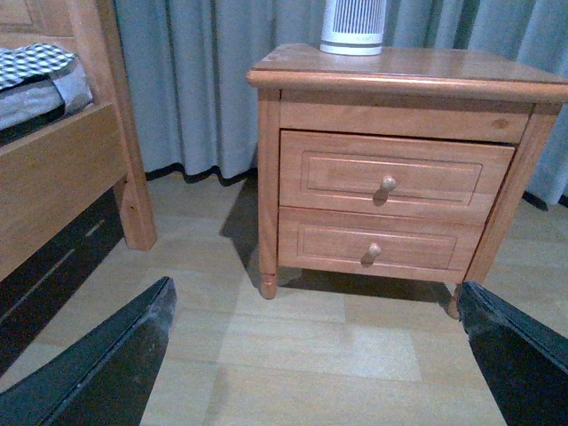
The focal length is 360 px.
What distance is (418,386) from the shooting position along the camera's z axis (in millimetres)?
606

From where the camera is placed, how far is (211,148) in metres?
1.206

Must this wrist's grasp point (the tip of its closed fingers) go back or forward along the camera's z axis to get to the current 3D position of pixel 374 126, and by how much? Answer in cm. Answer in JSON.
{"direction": "forward", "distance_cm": 42.3}

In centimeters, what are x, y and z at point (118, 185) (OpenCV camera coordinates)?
(-37.2, -7.4, 79.4)

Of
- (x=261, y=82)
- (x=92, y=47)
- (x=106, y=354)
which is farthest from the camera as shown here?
(x=92, y=47)

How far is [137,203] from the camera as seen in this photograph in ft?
2.674

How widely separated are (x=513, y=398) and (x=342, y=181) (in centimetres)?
51.3

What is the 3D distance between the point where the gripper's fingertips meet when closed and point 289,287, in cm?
72.4

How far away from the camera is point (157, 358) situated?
0.090 meters

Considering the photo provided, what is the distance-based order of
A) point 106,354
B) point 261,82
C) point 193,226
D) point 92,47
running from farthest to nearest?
point 193,226 > point 92,47 > point 261,82 > point 106,354

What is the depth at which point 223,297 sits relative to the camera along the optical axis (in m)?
0.779

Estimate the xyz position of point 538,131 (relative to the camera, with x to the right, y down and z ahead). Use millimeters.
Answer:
(363, -123, 501)

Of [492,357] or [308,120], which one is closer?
[492,357]

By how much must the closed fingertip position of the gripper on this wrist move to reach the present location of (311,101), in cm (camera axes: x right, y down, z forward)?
(3.1, -19.2, 41.7)

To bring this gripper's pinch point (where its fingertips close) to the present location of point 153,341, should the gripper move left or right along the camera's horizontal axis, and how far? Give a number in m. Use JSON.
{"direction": "left", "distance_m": 0.041}

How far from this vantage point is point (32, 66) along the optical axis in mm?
556

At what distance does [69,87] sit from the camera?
0.590 meters

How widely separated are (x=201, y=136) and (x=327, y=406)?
0.892 m

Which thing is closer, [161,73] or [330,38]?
[330,38]

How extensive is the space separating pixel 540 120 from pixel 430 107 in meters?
0.153

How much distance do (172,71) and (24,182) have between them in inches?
27.47

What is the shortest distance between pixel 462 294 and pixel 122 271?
0.863 m

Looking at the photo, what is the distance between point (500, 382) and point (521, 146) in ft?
1.785

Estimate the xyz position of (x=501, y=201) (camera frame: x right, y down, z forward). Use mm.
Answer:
(350, -26, 564)

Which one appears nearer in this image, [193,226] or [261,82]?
[261,82]

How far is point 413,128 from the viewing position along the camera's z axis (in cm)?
51.9

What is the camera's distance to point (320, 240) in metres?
0.649
